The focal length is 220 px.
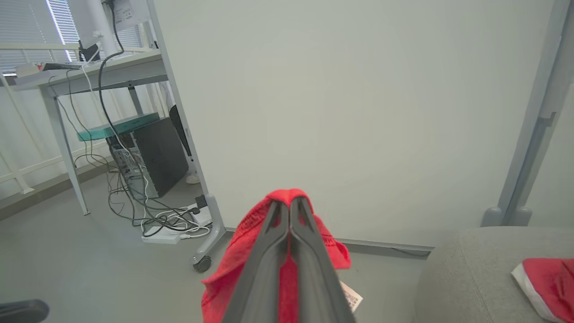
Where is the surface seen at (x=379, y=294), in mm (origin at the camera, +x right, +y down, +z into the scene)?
(284, 353, 677)

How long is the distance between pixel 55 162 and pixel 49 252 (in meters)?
1.325

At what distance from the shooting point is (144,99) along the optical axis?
2622 millimetres

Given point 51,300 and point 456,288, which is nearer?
point 456,288

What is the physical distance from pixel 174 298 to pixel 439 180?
92.3cm

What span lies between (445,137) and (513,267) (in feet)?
1.204

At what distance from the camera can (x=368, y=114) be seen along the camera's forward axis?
1.958 feet

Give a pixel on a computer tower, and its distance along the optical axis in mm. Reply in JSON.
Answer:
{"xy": [156, 156], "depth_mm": 1489}

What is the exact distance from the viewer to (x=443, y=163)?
600 mm

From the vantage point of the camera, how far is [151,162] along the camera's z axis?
1.423 m

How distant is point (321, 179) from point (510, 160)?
1.640ft

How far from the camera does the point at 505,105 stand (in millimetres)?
503

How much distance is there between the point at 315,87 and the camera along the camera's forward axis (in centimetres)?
60.2

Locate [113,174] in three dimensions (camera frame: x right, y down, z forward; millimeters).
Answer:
(-1639, -60, 2038)

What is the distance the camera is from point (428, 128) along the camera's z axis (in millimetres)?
573

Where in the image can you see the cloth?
(235, 255)

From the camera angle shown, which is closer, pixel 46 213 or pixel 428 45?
pixel 428 45

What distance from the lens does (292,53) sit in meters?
0.579

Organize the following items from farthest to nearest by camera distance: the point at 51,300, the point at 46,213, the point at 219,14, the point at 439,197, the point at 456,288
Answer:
the point at 46,213 → the point at 51,300 → the point at 439,197 → the point at 219,14 → the point at 456,288
